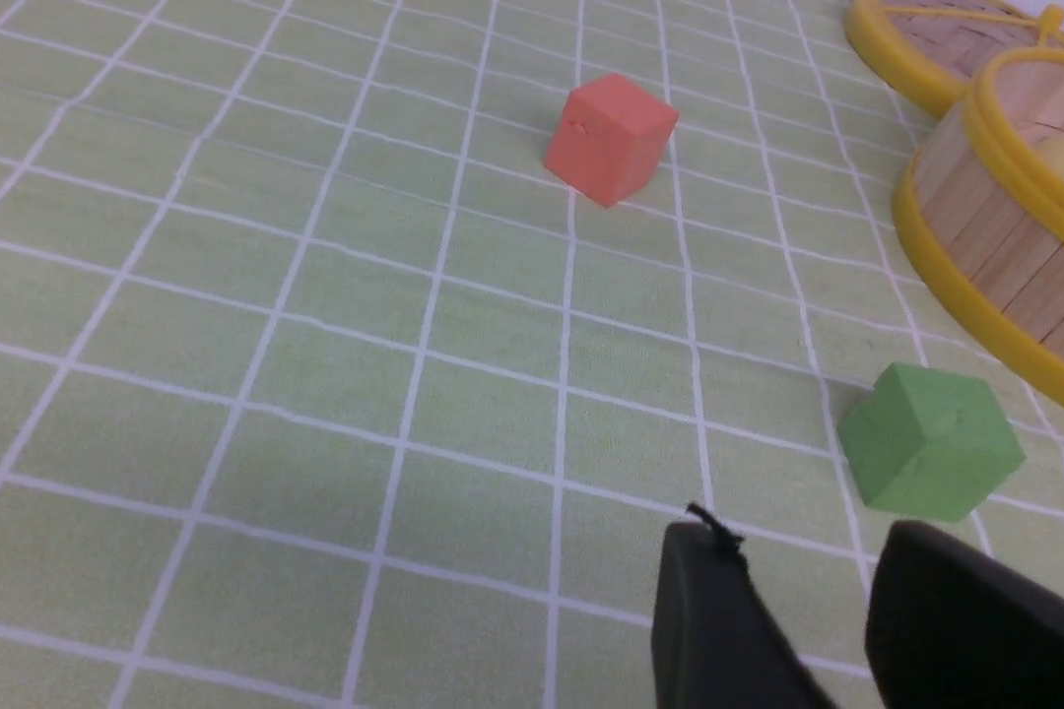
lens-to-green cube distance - 0.26 m.
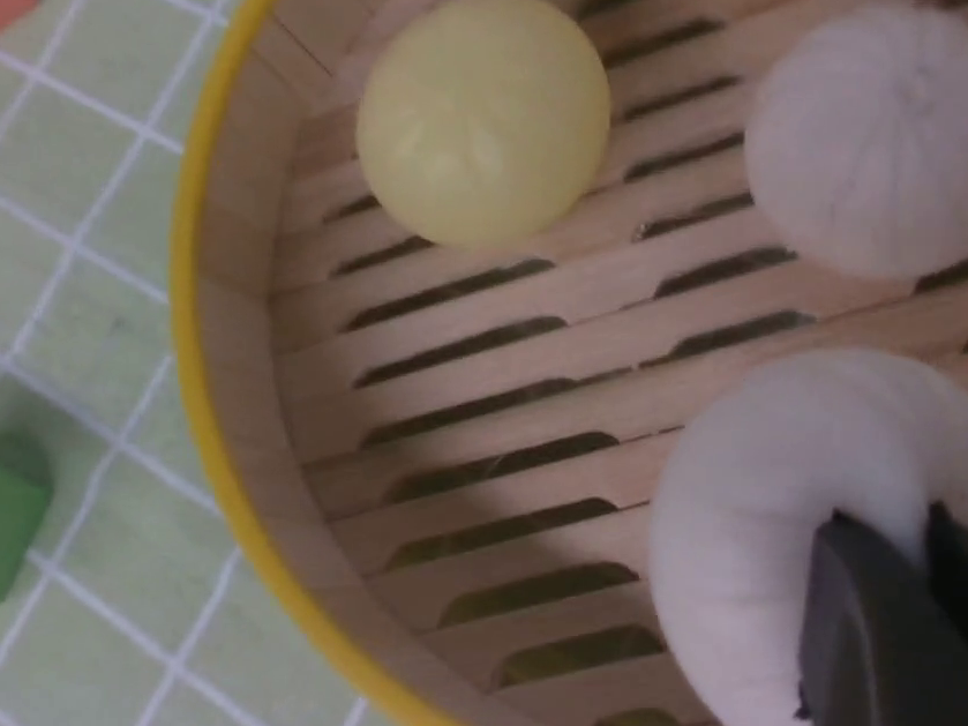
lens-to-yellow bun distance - 0.21 m.
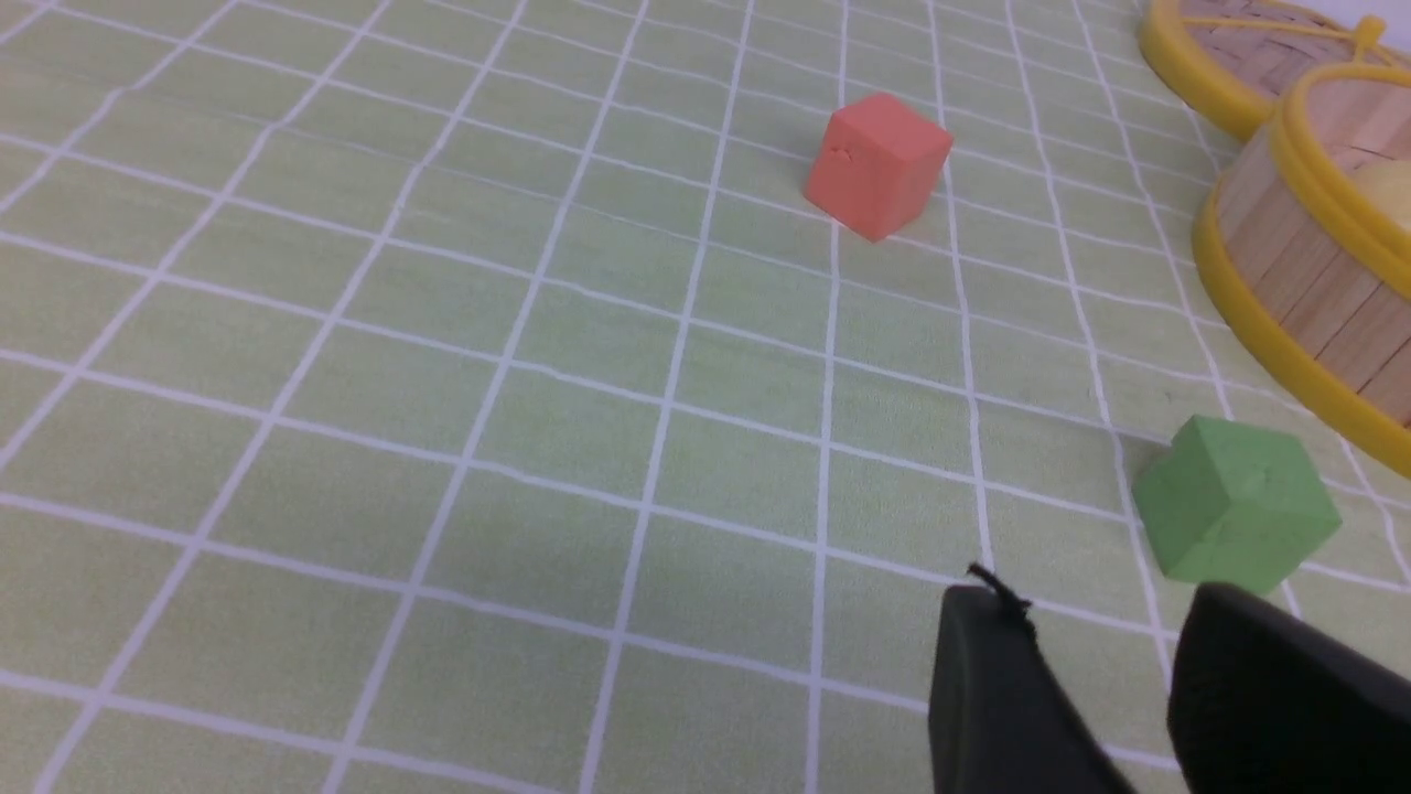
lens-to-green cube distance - 0.27 m.
